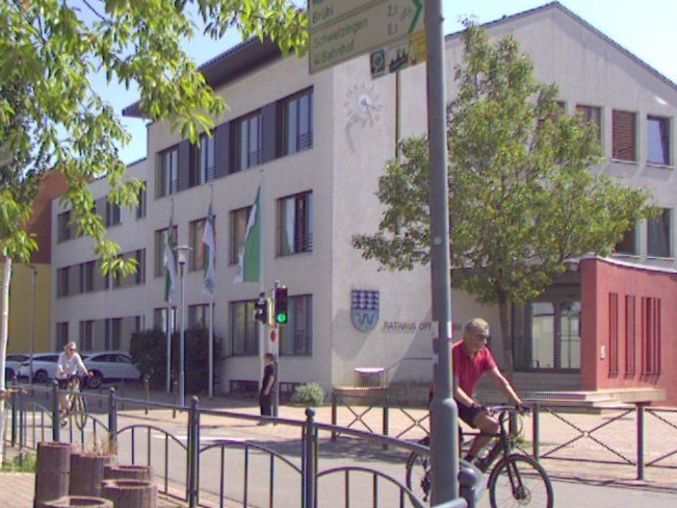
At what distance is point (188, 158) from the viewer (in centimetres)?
4136

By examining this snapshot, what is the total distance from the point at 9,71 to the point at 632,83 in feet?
127

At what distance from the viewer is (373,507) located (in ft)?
33.8

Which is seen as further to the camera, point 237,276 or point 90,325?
point 90,325

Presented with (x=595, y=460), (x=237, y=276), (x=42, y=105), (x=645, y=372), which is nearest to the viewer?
(x=42, y=105)

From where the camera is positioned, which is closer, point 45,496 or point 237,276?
point 45,496

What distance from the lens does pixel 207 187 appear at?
3997 centimetres

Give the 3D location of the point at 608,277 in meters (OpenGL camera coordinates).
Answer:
(7.82, -0.76, -33.17)

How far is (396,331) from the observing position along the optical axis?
1329 inches

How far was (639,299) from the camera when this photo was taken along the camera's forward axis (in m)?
35.4

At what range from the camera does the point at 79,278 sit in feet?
192

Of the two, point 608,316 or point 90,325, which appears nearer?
point 608,316

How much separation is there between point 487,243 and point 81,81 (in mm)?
15719

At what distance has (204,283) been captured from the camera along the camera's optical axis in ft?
112

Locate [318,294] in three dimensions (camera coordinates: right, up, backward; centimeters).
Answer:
(-70, -123, -3312)

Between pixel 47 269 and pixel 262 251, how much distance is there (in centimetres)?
3506

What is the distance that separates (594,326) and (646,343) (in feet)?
13.5

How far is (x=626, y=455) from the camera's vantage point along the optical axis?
18.5m

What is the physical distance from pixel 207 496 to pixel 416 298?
24.5m

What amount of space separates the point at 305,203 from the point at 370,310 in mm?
5397

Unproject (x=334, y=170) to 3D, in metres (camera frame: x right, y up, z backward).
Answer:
(-0.25, 2.49, -32.87)

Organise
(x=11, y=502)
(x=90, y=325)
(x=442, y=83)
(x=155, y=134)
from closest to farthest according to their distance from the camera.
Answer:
(x=442, y=83)
(x=11, y=502)
(x=155, y=134)
(x=90, y=325)

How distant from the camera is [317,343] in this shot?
33.0 meters
